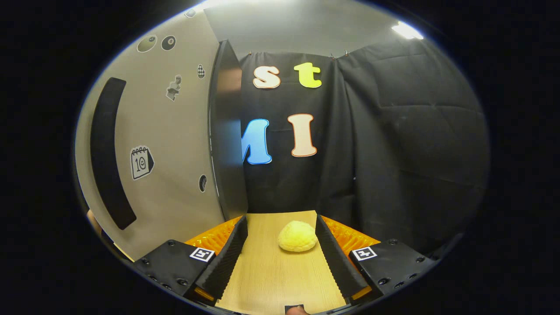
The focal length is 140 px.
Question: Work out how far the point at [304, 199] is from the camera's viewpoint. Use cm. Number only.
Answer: 88.7

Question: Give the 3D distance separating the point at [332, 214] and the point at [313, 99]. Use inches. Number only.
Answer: 34.7

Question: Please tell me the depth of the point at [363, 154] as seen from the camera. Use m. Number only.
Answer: 0.716

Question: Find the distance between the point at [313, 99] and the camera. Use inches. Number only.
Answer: 32.2

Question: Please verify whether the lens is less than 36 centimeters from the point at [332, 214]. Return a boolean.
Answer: false

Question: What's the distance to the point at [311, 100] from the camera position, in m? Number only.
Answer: 0.818

